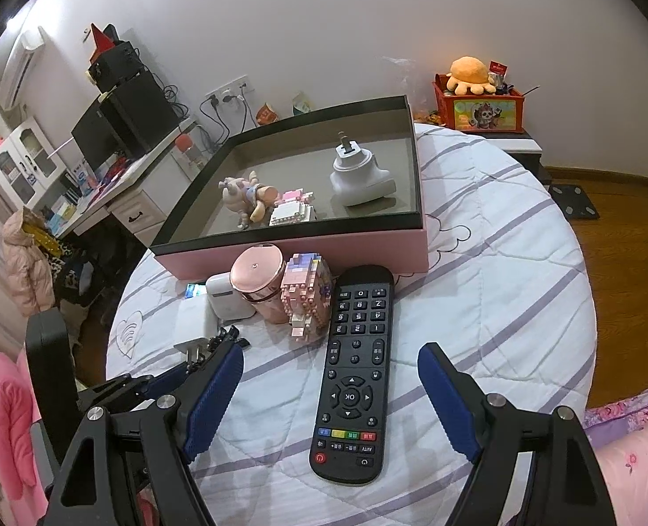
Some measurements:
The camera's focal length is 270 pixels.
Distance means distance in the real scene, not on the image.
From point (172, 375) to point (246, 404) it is 74 millimeters.
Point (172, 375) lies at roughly 194 millimeters from the camera.
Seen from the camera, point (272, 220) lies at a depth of 256 millimeters.
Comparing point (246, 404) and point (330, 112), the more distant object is point (330, 112).
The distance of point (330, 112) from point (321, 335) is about 297 millimeters.
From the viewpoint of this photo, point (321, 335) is 197 millimeters away.
